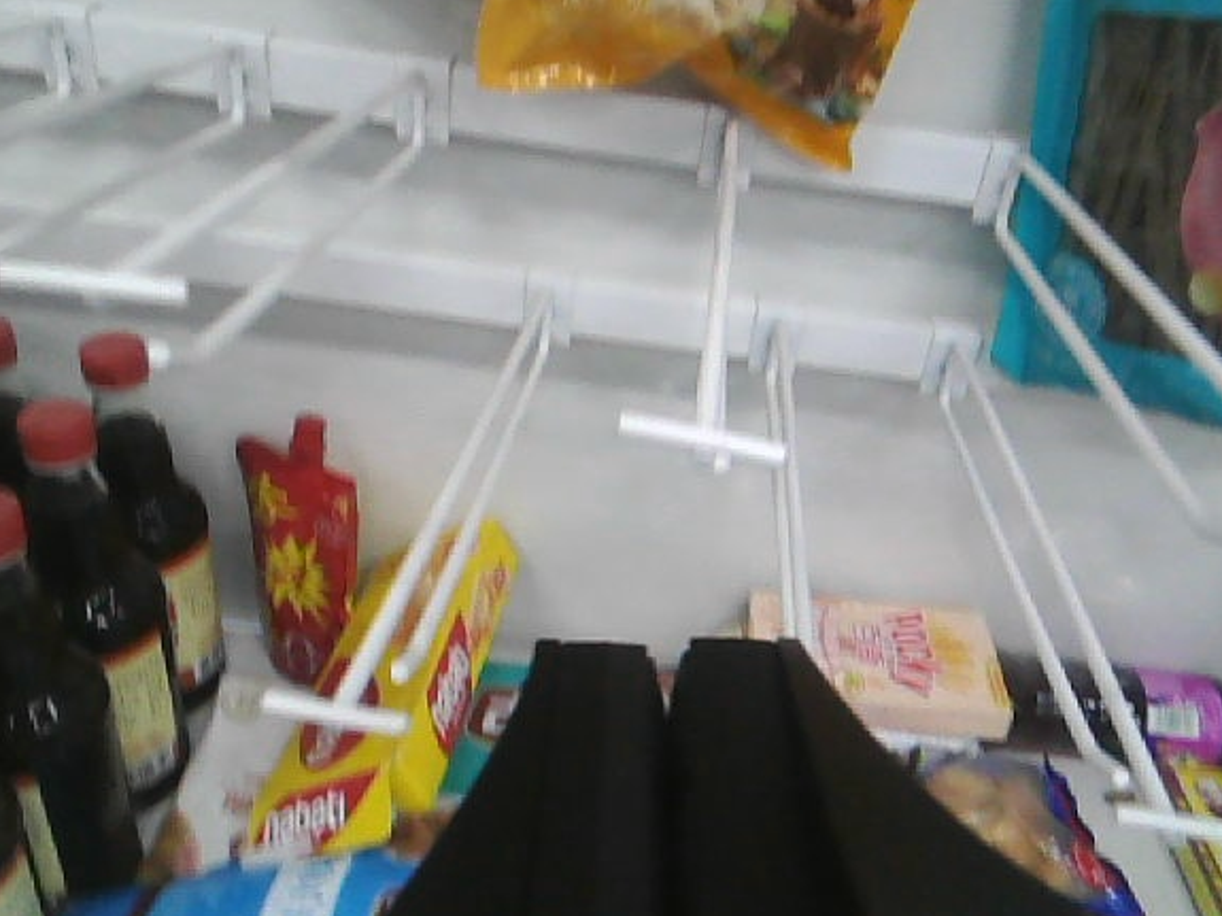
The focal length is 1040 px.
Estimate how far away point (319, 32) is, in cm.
50.9
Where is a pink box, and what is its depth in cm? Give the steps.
Position in the image: (897, 664)
Endpoints: (906, 732), (917, 605)
Apparent span = sqrt((917 - 906)^2 + (732 - 605)^2) = 127 px
Actual span: about 8.2 cm
Depth = focal length * actual span / apparent span = 1040 * 8.2 / 127 = 67.1 cm
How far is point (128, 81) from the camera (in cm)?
50.3
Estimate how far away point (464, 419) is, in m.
0.62
